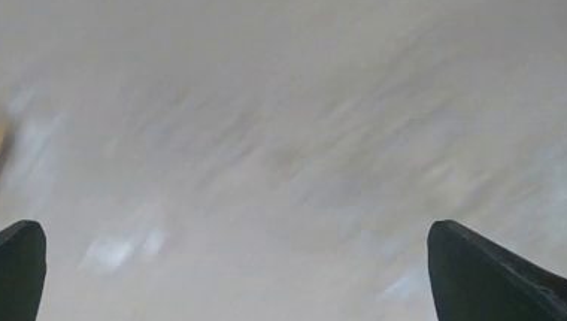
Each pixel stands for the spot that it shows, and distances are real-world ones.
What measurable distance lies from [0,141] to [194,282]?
0.12 metres

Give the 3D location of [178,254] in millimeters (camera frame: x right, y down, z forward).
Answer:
(-55, 48, 330)

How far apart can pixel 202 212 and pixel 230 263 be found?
0.03 m

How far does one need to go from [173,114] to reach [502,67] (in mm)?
160

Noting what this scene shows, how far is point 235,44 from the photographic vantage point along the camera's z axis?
32.1 cm

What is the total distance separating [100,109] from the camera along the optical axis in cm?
33.0

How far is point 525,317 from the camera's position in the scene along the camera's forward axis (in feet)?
0.33

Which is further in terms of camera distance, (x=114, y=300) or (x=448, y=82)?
(x=114, y=300)

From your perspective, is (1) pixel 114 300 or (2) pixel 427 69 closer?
(2) pixel 427 69

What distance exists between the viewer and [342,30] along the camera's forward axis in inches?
12.44

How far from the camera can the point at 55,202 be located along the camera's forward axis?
0.34m

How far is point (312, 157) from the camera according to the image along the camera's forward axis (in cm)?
32.1

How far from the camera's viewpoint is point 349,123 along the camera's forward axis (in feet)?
1.04

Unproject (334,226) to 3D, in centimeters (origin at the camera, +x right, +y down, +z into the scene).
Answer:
(2.5, 3.2, 32.2)

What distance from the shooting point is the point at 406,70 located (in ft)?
1.03

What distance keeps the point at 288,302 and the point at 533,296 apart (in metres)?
0.23

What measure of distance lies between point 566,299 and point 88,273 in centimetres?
28.0

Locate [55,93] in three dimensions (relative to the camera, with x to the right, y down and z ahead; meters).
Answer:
(-0.119, -0.035, 0.332)

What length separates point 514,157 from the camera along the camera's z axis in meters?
0.31

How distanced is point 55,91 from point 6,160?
4.6 centimetres
